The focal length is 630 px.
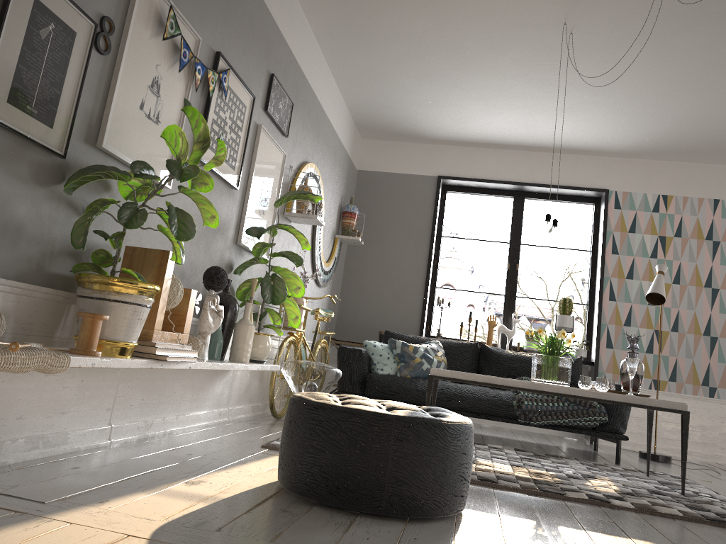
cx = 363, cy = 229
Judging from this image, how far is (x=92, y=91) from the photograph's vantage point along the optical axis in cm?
238

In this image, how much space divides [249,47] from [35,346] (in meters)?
2.46

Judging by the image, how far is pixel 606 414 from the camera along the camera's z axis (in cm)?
470

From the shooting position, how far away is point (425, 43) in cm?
497

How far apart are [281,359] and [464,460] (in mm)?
3042

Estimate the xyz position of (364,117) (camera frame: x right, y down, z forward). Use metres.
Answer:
(0.02, -1.19, 6.66)

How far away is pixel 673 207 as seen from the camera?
6.59 meters

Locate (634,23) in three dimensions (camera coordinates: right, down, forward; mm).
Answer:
(1867, -1416, 4319)

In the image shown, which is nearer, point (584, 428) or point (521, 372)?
point (584, 428)

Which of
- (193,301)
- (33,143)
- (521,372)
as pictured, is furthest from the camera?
(521,372)

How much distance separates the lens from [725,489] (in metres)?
4.05

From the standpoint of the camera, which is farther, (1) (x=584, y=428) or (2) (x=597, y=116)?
(2) (x=597, y=116)

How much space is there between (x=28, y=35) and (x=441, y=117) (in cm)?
478

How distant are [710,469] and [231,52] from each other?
4.99 metres

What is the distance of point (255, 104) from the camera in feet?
13.1

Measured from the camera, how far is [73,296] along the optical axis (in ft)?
7.69

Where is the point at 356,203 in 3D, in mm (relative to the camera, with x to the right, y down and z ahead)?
(-69, -292, 7170)

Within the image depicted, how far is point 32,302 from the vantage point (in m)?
2.17

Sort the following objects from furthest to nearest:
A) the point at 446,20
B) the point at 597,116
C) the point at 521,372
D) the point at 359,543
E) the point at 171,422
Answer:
the point at 597,116 → the point at 521,372 → the point at 446,20 → the point at 171,422 → the point at 359,543

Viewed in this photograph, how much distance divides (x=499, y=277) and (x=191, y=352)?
35698 mm

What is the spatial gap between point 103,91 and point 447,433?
1.82 metres

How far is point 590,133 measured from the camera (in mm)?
6263

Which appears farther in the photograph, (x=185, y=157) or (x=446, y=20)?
(x=446, y=20)
